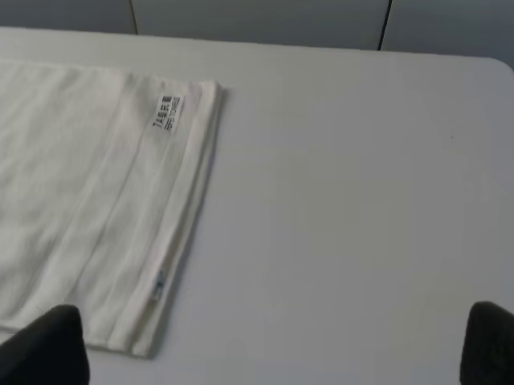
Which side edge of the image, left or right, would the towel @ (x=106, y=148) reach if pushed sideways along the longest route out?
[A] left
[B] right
B
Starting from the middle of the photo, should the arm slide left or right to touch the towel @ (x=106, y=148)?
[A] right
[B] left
B
